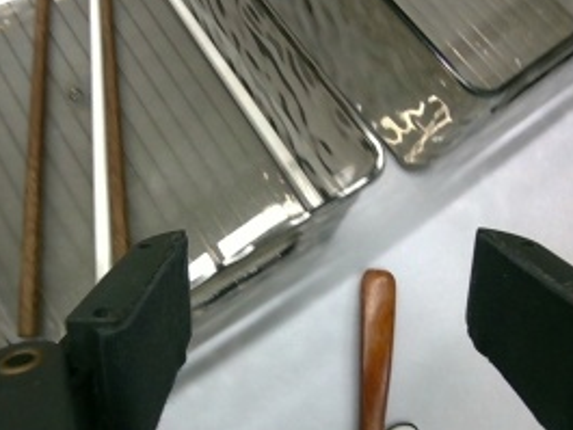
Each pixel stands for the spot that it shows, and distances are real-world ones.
How long would a straight line from the point at (282, 180) to the point at (251, 383) be?
Answer: around 3.8 inches
How long would a straight line from the point at (22, 348) to the point at (299, 184) be?
Answer: around 6.9 inches
How long would a straight line from the point at (504, 223) to the point at (429, 85) be?
Answer: around 3.7 inches
The point at (314, 42) is how far from the camera?
Answer: around 9.4 inches
Quick one: depth of the point at (429, 85)?
Answer: around 7.2 inches
The point at (22, 348) further away than the point at (282, 180)?
Answer: nope
Depth to the point at (251, 383), please.
Answer: around 8.1 inches
The point at (504, 223) is how far from the camera?
Answer: around 9.3 inches
